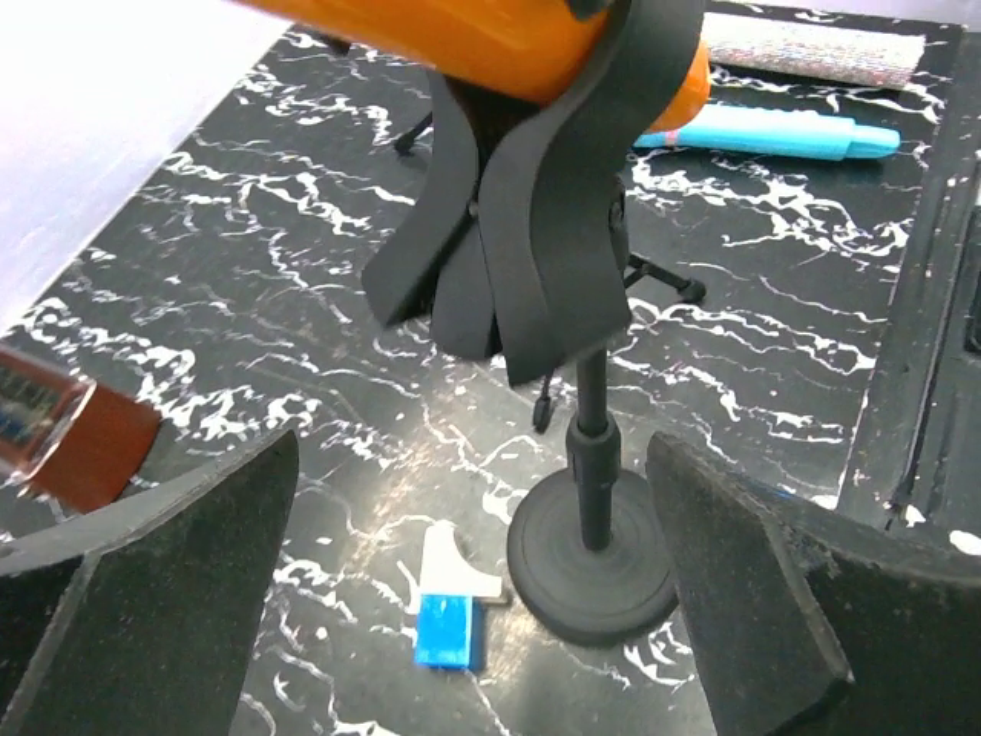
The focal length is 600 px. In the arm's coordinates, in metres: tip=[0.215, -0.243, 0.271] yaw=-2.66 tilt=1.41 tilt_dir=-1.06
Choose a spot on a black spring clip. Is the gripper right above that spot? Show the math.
Black spring clip: at (521, 230)
Going straight down, the gripper lands at: (546, 613)
Error right in the picture ≈ 0.019 m (measured parallel to the ground, though from here the point appears left of the landing spot)
Error up in the picture ≈ 0.017 m
Picture right, in the arm's axes = (cos(yaw), sin(yaw)) = (cos(-2.66), sin(-2.66)) = (-0.886, -0.463)
Picture up, in the arm's axes = (-sin(yaw), cos(yaw)) = (0.463, -0.886)
Move = error right · picture right + error up · picture up = 0.019 · (-0.886, -0.463) + 0.017 · (0.463, -0.886) = (-0.009, -0.024) m
New position = tip + move = (0.215, -0.243) + (-0.009, -0.024) = (0.206, -0.267) m
Length of the move = √((-0.009)² + (-0.024)²) = 0.026 m
Lined up (within 0.02 m)? 0.026 ≥ 0.02, so no
